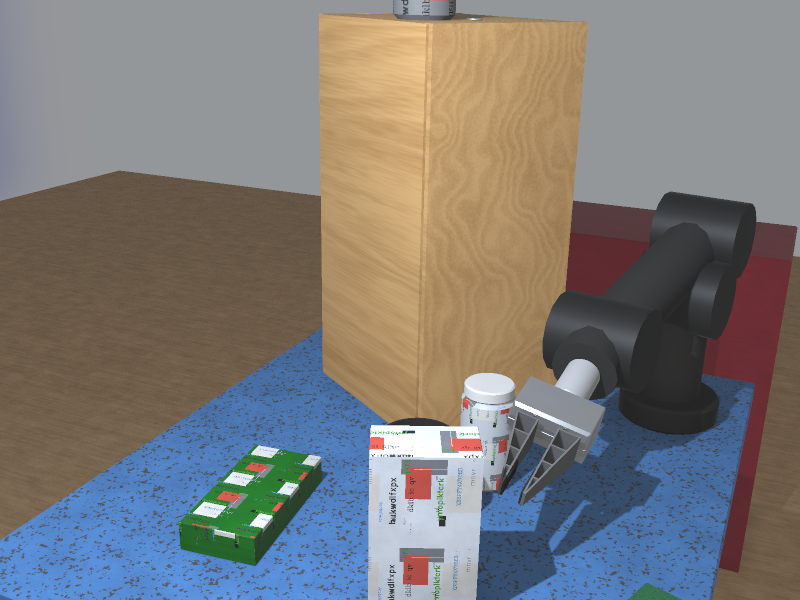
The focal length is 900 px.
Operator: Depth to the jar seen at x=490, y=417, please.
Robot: 40.5 in
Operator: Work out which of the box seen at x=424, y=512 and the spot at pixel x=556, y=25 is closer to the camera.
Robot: the box seen at x=424, y=512
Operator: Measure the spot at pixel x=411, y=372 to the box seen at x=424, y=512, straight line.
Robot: 13.9 in
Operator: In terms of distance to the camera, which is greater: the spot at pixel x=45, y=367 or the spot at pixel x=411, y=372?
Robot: the spot at pixel x=45, y=367
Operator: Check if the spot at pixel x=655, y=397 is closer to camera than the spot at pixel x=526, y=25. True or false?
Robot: false
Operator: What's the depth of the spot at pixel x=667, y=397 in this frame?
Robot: 48.2 in
